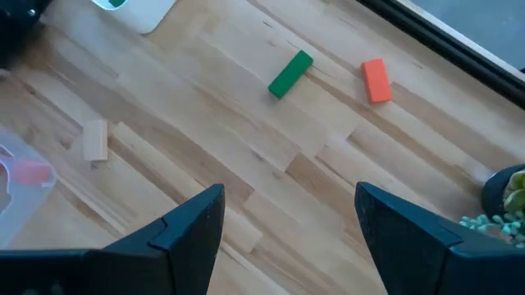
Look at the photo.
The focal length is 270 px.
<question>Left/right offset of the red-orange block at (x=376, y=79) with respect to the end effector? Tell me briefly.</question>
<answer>Approximately 14.3cm to the right.</answer>
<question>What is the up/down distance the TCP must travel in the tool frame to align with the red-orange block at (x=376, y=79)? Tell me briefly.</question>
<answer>That's 1.5cm up, gripper frame.</answer>
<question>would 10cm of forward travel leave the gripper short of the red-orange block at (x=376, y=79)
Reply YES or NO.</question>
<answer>YES.</answer>
